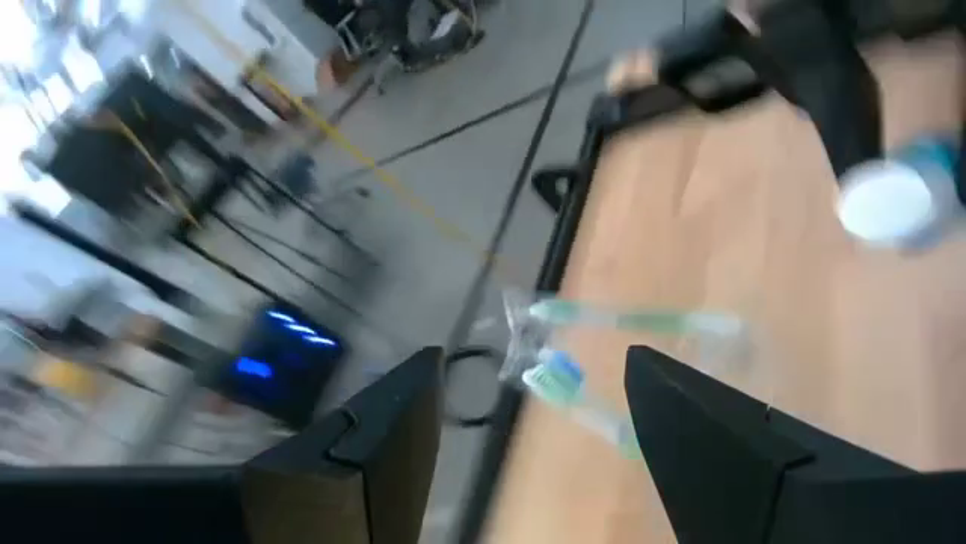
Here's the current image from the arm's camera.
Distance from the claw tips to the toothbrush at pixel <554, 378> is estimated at 15.9 cm.
